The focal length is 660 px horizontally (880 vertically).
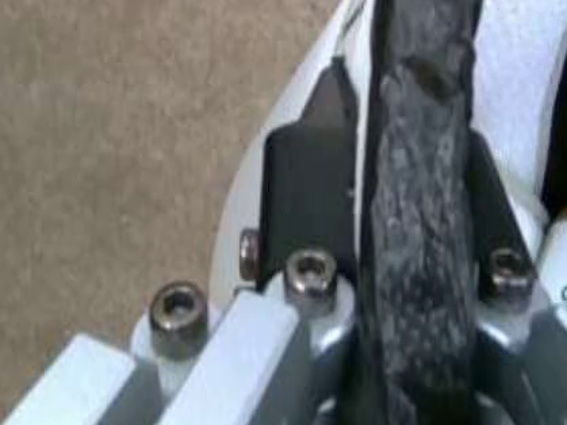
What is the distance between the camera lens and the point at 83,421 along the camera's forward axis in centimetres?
7.7

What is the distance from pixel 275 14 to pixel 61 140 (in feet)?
0.61

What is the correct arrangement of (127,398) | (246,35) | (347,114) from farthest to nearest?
(246,35), (347,114), (127,398)

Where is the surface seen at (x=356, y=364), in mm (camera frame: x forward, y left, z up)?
(96, -10, -16)

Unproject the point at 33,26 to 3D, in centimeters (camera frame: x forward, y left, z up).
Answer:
(48.4, 18.4, 10.3)

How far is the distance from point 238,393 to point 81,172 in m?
0.41

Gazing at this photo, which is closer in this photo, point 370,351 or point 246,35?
point 370,351

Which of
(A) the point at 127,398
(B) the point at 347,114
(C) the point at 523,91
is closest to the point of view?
(A) the point at 127,398

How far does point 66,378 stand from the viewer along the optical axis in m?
0.08

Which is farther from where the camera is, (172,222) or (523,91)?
(172,222)

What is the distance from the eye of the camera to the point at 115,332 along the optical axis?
1.420 feet

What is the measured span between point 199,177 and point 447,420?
39.8 centimetres

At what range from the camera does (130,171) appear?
1.534 feet

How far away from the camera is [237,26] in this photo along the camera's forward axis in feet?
1.72

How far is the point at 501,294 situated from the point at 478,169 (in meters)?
0.02

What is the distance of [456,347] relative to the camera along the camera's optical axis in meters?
0.09

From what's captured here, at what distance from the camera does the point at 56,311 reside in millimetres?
428

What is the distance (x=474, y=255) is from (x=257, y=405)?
0.04 meters

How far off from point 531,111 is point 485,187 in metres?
0.07

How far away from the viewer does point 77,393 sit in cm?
8.0

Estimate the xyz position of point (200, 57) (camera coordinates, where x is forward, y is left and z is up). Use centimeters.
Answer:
(50.7, 6.3, 9.0)

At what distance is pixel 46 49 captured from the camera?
0.48 m

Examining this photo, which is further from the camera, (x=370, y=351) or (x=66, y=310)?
(x=66, y=310)
